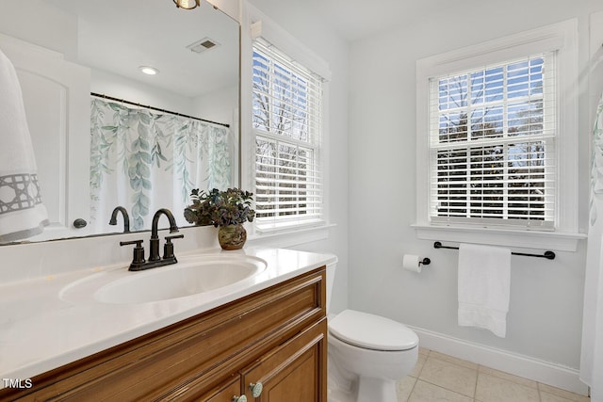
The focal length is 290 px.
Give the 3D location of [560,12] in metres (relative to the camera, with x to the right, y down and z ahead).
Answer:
(1.63, -1.19, 1.85)

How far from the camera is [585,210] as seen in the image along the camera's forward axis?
1777 mm

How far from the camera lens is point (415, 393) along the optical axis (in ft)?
5.89

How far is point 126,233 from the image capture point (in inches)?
44.3

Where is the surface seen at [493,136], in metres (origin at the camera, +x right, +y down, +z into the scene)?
(1.34, -0.45, 2.06)

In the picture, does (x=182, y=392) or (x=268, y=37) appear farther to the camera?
(x=268, y=37)

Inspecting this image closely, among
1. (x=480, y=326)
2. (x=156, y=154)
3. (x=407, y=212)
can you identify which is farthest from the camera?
(x=407, y=212)

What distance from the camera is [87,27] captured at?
104cm

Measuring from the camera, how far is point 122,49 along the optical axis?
1.14 metres

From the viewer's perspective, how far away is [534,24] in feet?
6.31

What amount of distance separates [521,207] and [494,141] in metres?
0.48

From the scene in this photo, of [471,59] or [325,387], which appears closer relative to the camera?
[325,387]

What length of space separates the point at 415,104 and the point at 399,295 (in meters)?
1.56

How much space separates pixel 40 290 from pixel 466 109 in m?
2.52

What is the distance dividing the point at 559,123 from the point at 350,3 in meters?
1.61

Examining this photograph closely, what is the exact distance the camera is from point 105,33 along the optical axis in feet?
3.58

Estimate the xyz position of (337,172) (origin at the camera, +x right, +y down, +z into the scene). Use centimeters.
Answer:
(31, -24, 253)

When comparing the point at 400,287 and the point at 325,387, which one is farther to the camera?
the point at 400,287

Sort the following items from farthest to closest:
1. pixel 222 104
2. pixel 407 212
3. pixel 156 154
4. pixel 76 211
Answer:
pixel 407 212 → pixel 222 104 → pixel 156 154 → pixel 76 211

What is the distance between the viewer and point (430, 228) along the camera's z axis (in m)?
2.26

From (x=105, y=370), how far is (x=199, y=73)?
1.30 meters

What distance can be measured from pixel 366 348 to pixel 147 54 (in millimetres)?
1663

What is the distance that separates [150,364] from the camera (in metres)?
0.59
